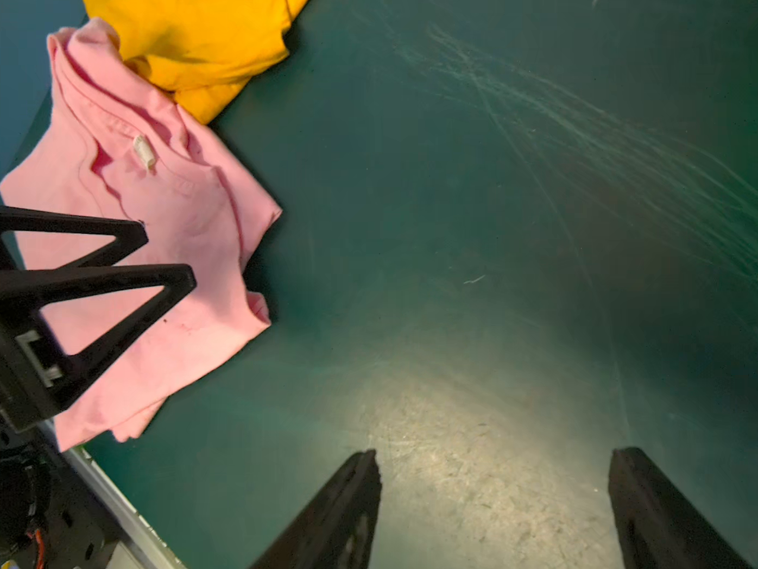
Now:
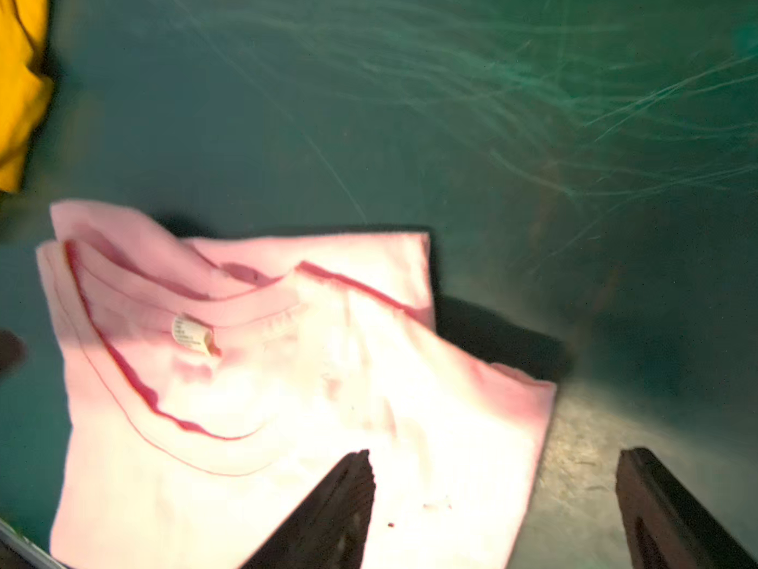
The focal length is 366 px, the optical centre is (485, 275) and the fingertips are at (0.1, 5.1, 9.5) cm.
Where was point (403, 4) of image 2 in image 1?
[700, 171]
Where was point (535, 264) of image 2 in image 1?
out of view
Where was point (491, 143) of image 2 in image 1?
[756, 322]
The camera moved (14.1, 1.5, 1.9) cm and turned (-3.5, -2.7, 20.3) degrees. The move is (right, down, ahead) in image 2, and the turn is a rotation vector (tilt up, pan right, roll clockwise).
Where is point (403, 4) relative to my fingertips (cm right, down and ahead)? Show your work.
In image 1: (700, 171)
Lens distortion: small
Corrected for the turn = (700, 171) rotated by (3.5, 2.7, -20.3) degrees = (673, 68)
Shift in x = 673 − 403 = 270 px
Pixels from centre = 673 − 485 = 188 px
Depth = (focal length × move right − pixels from centre × move ahead) ÷ shift = (366 × 14.1 − 188 × 1.9) ÷ 270 = (5160.6 − 357.2) ÷ 270 = 4803.4 ÷ 270 = 17.8 cm
Right of the camera ≈ -4.0 cm
Down from the camera ≈ -12.3 cm
Offset = (right, down, depth) − fingertips = (-4.0, -12.3, 17.8) − (0.1, 5.1, 9.5) = (-4.1, -17.4, 8.3) cm
Would closing now pinch that exact spot? no
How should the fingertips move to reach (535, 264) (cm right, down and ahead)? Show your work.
In image 1: out of view, so can't triangulate
Estimated depth ≈ 15.2 cm
Right of the camera = (x − centre x) × depth ÷ focal length = (535 − 485) × 15.2 ÷ 366 = 2.1 cm
Down from the camera = (y − centre y) × depth ÷ focal length = (264 − 275) × 15.2 ÷ 366 = -0.5 cm
Offset = (right, down, depth) − fingertips = (2.1, -0.5, 15.2) − (0.1, 5.1, 9.5) = (2.0, -5.6, 5.7) cm
Would closing now pinch that exact spot? no
